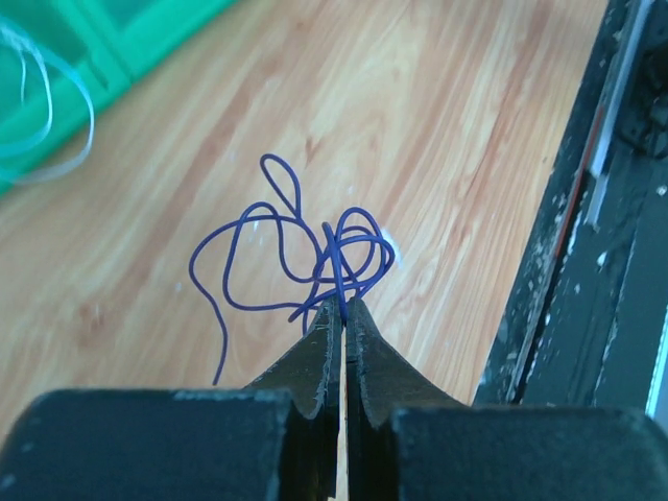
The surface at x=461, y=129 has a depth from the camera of 15.6 in.
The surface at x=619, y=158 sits 17.2 in from the camera.
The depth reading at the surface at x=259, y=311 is 12.7 in.
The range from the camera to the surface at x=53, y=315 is 11.4 in.
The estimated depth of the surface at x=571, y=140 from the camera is 17.0 in.
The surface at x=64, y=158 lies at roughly 12.2 in from the camera.
